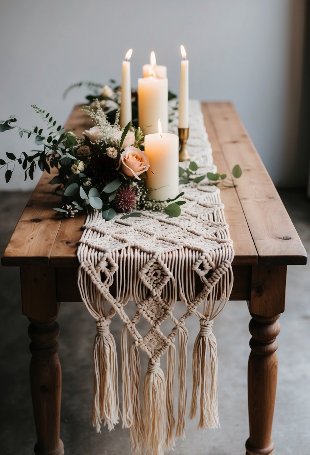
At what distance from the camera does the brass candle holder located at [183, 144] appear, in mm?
Around 2206 mm.
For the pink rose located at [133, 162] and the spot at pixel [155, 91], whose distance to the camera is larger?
The spot at pixel [155, 91] is deeper.
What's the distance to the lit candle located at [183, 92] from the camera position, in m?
Depth: 2.117 m.
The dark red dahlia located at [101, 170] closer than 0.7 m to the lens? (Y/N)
N
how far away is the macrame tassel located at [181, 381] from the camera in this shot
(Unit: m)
It's roughly 1.778 m from the lens.
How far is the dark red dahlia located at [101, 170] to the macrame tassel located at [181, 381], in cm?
Estimated: 53.5 cm.
